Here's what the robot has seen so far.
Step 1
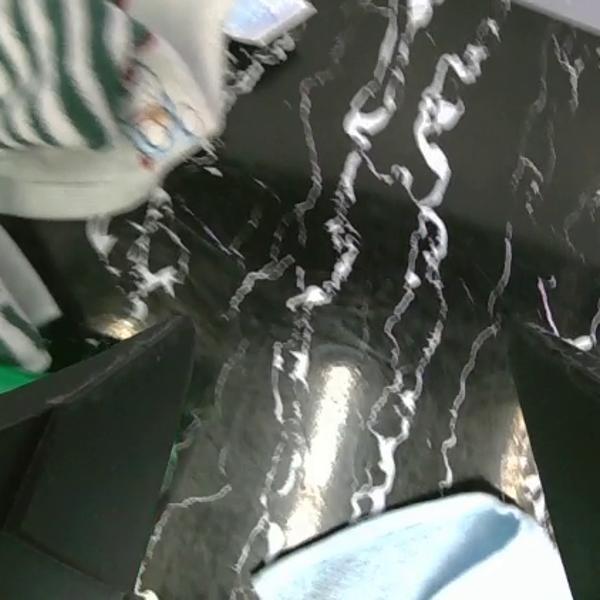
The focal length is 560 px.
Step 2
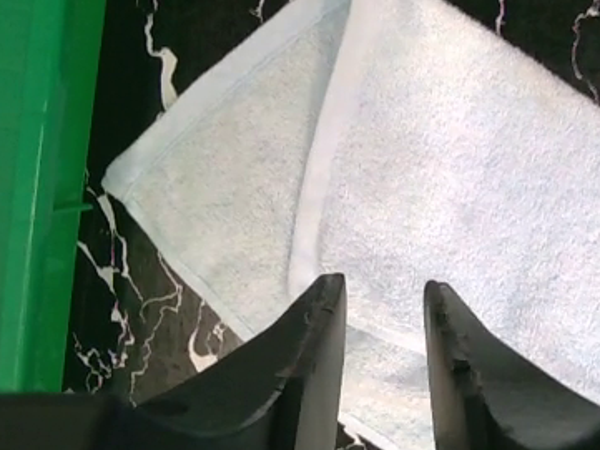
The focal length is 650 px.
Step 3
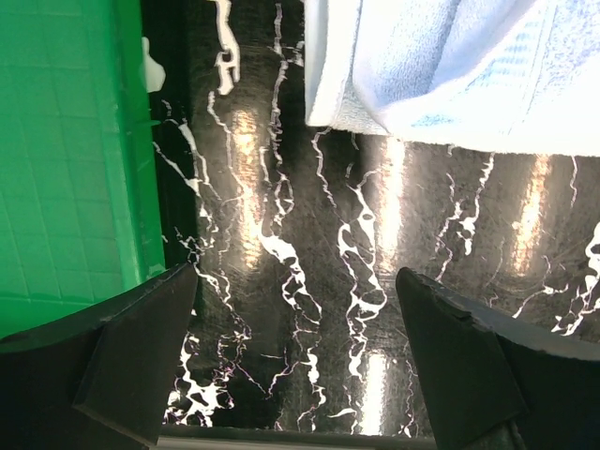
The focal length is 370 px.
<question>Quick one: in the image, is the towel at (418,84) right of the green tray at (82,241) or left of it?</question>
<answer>Right.</answer>
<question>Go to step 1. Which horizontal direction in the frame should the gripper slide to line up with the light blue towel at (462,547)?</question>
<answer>Right.</answer>
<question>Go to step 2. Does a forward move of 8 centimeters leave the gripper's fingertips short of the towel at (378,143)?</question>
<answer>Yes.</answer>
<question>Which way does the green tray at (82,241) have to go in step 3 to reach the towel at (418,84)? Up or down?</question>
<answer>Up.</answer>
